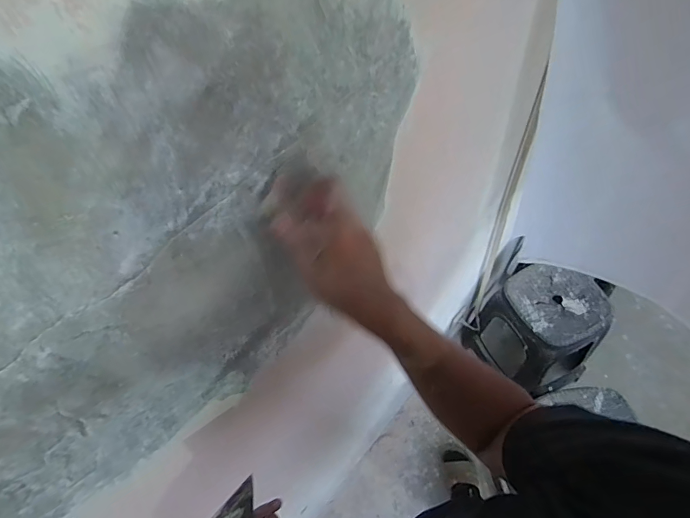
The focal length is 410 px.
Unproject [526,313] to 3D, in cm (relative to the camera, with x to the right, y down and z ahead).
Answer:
(57.7, 17.4, 127.3)

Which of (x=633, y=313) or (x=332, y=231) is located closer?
(x=332, y=231)

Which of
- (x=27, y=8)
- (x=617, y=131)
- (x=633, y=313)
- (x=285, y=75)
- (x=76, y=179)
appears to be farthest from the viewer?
(x=633, y=313)

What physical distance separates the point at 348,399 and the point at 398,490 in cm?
39.7

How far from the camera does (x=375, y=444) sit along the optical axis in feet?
4.931

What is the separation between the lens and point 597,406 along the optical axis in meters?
1.101

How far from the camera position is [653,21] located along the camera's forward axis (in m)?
0.547

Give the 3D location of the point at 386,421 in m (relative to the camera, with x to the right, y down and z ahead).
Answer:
(0.160, 0.619, 1.522)

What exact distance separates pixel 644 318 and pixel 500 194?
43.30 inches

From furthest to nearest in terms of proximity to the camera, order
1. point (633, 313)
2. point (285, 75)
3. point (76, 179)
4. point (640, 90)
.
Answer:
point (633, 313)
point (640, 90)
point (285, 75)
point (76, 179)

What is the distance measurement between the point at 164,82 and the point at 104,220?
90mm

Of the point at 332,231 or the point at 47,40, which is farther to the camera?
the point at 332,231

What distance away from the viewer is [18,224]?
218mm

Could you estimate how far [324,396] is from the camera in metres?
1.383

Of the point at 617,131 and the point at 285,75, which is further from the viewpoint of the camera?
the point at 617,131

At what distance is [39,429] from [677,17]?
0.805 metres

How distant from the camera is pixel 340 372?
1.438 meters

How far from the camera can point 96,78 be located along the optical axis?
213 millimetres

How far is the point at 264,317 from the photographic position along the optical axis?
0.457m

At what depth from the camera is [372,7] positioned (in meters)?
0.338

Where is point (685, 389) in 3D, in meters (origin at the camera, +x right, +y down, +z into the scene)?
(1.357, 0.519, 1.567)

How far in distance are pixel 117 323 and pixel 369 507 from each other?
145.1 centimetres

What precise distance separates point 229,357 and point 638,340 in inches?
71.08
